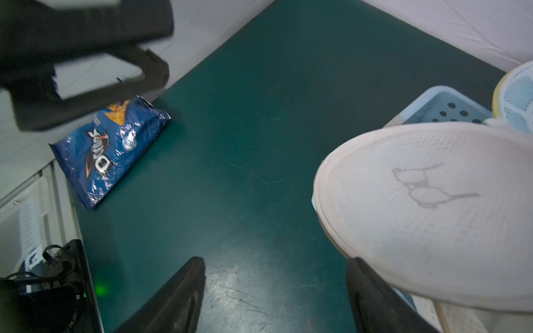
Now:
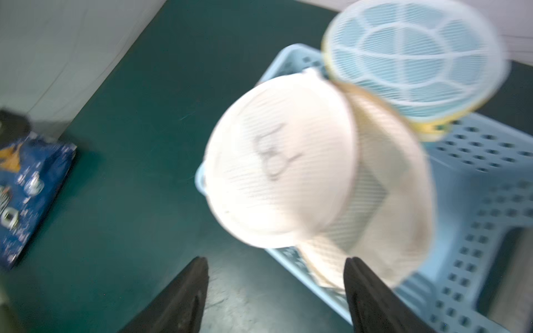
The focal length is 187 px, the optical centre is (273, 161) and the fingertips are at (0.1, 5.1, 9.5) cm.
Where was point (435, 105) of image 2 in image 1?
out of view
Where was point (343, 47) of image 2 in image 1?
[515, 108]
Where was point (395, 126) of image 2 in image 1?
out of view
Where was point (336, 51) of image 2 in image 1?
[507, 111]
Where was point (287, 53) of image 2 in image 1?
[434, 94]
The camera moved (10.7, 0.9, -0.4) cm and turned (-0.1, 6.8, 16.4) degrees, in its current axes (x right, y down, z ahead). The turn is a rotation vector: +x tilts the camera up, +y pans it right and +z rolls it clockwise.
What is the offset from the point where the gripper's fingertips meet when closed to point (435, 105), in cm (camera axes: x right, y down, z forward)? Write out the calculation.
Match in image 1: out of view, so can't triangulate
Estimated depth ~ 17.4 cm
Right of the camera ~ 15.1 cm
Down from the camera ~ -4.9 cm
Offset = (right, down, depth) - fingertips = (15.1, -4.9, 17.4) - (0.1, 5.1, 9.5) = (15.0, -10.0, 7.9) cm
Would closing now pinch that exact spot? no
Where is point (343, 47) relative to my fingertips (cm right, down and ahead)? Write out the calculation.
Match in image 1: (515, 108)
Lens distortion: small
Corrected for the turn = (515, 108) rotated by (0.1, -6.8, -16.4) degrees = (443, 59)
Parallax in x = 443 - 343 = 100 px
Pixels from centre = 443 - 273 = 170 px
Depth = (focal length * move right - pixels from centre * move ahead) / parallax = (187 * 10.7 - 170 * (-0.4)) / 100 = (2000.9 - (-68)) / 100 = 2068.9 / 100 = 20.7 cm
Right of the camera ~ 7.7 cm
Down from the camera ~ -11.8 cm
Offset = (right, down, depth) - fingertips = (7.7, -11.8, 20.7) - (0.1, 5.1, 9.5) = (7.6, -16.9, 11.2) cm
Would closing now pinch that exact spot? no
